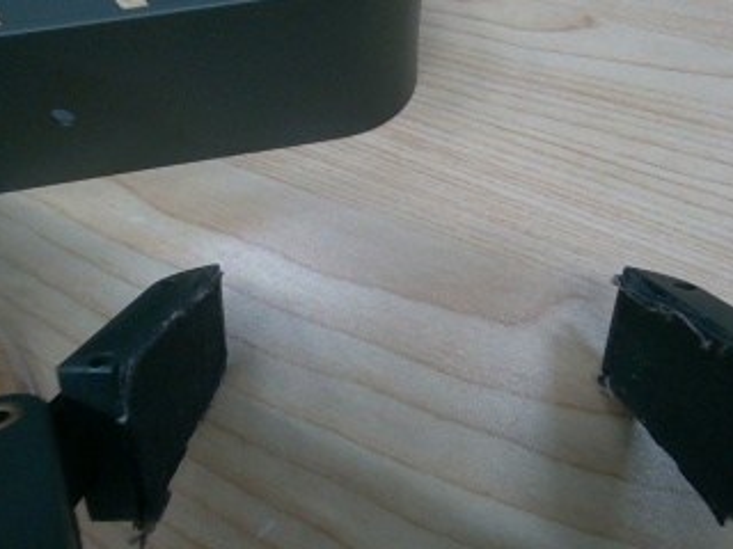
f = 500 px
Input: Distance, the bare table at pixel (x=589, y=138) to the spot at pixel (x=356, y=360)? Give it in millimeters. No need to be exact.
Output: 85
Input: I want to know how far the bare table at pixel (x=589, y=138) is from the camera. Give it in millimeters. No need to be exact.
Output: 130
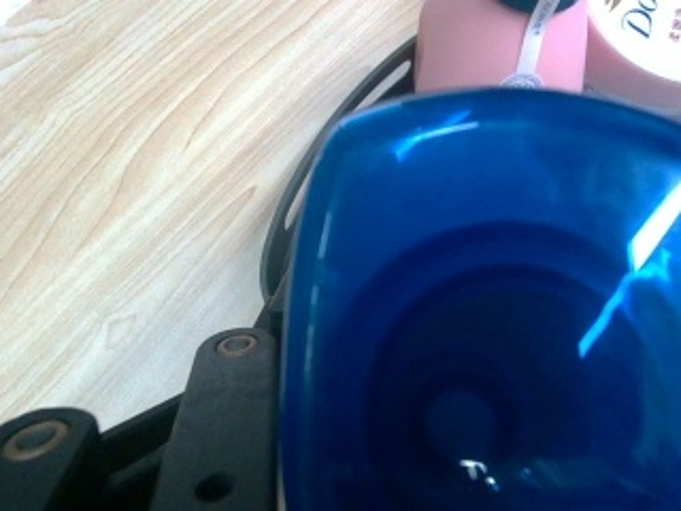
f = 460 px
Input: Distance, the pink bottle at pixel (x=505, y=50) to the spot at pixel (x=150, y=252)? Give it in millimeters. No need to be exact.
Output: 202
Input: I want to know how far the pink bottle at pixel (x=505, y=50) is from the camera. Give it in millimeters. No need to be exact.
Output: 158
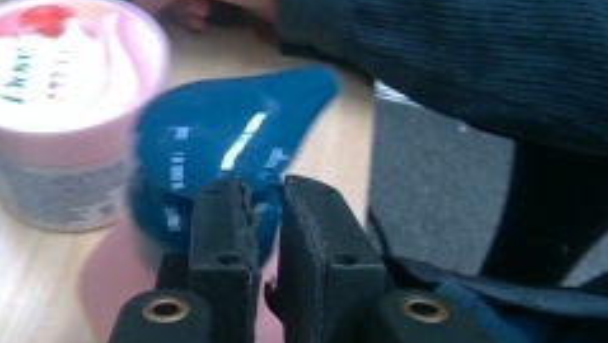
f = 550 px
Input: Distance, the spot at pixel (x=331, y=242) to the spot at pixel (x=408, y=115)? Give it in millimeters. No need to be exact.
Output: 1143
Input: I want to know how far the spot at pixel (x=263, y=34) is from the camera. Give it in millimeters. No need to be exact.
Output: 379
